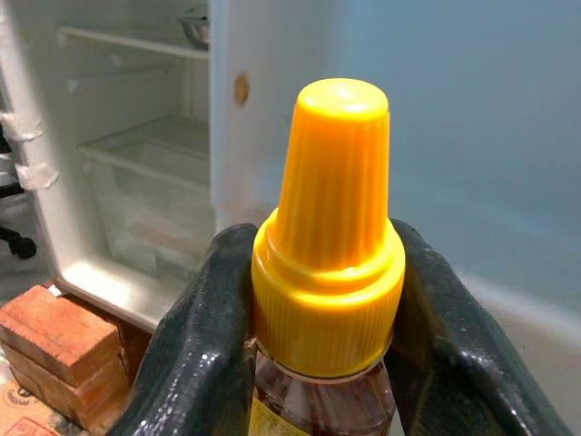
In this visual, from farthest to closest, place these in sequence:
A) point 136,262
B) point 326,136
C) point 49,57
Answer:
point 136,262 → point 49,57 → point 326,136

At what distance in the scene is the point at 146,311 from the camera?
23.83 inches

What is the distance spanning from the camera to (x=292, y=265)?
0.201ft

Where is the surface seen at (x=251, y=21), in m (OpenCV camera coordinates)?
(-0.019, -0.098, 0.185)

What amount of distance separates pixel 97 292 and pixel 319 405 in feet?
2.17

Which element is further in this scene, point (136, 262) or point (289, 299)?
point (136, 262)

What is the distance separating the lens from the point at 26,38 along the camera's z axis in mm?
489

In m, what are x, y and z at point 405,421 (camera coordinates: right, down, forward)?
(0.023, 0.041, 0.072)

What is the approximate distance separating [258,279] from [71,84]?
625 mm

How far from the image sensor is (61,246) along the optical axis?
2.067 feet

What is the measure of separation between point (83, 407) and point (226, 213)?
0.61 m

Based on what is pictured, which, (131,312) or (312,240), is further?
(131,312)

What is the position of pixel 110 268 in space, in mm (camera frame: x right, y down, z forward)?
(-333, 102, 680)

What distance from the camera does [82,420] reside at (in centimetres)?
65.0

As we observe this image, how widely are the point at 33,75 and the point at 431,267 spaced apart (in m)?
0.61

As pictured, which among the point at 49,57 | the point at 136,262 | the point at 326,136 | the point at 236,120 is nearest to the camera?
the point at 326,136

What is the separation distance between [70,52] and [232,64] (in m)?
0.48

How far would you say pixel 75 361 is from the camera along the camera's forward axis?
0.58 meters

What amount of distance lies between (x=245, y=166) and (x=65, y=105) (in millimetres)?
483

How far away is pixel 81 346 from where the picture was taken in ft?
1.96

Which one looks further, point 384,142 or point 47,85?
point 47,85

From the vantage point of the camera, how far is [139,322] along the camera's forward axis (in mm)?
598

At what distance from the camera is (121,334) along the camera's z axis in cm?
64.6
